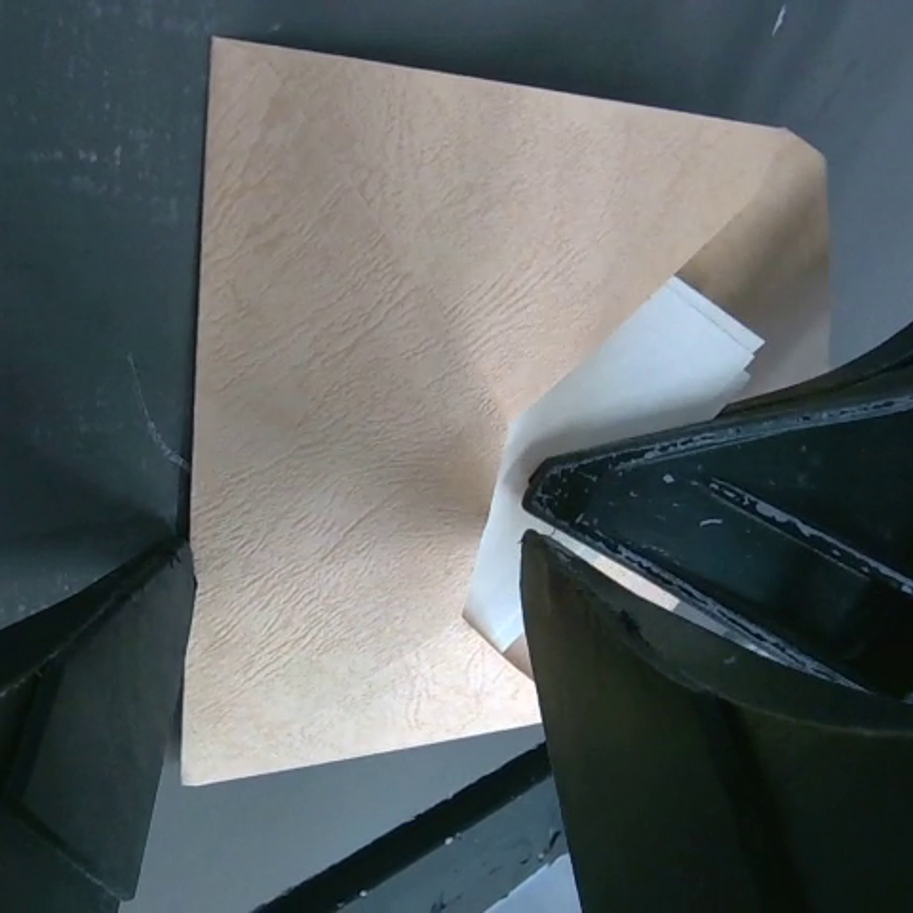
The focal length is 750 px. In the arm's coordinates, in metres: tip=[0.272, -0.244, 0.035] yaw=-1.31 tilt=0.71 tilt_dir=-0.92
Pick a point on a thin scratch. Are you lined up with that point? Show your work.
Thin scratch: at (168, 451)
Where the gripper would land, going straight down: (306, 512)
Gap right in the picture: about -0.026 m
Gap up in the picture: about 0.024 m
Picture right, in the arm's axes = (cos(yaw), sin(yaw)) = (cos(-1.31), sin(-1.31)) = (0.258, -0.966)
Picture up, in the arm's axes = (-sin(yaw), cos(yaw)) = (0.966, 0.258)
Move = gap right * picture right + gap up * picture up = -0.026 * (0.258, -0.966) + 0.024 * (0.966, 0.258) = (0.016, 0.031) m
Target = tip + move = (0.272, -0.244) + (0.016, 0.031) = (0.288, -0.213) m
Distance to move = sqrt(0.016^2 + 0.031^2) = 0.035 m
Lined up (within 0.02 m)? 0.035 >= 0.02, so no
